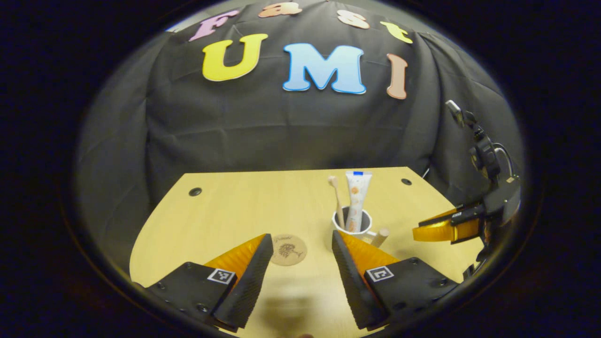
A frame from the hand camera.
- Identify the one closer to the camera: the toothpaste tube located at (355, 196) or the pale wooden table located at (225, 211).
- Should be the toothpaste tube.
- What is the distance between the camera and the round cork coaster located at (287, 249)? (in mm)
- I'd say 308 mm.
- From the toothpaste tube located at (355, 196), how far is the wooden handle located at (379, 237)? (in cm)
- Around 10.6 cm, point to point.
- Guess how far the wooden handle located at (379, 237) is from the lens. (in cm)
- I'd estimate 22.9 cm.
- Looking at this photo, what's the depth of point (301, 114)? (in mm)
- It's about 661 mm away.
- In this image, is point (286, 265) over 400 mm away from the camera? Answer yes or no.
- No
